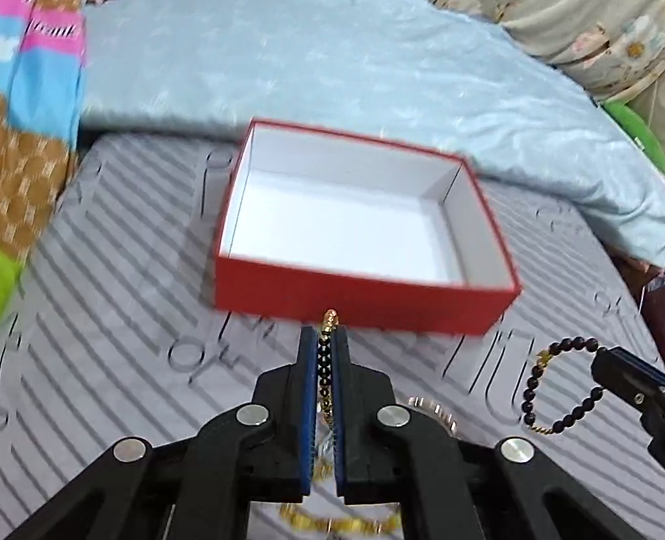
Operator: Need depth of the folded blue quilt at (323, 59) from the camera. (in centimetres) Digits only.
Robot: 56.7
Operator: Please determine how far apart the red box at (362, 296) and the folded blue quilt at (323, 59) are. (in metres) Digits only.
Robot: 0.455
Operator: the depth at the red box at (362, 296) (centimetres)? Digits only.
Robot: 27.7
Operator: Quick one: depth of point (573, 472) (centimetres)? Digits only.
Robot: 25.8
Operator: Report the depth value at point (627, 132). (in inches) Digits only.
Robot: 35.6
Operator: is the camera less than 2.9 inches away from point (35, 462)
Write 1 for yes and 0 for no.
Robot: 0
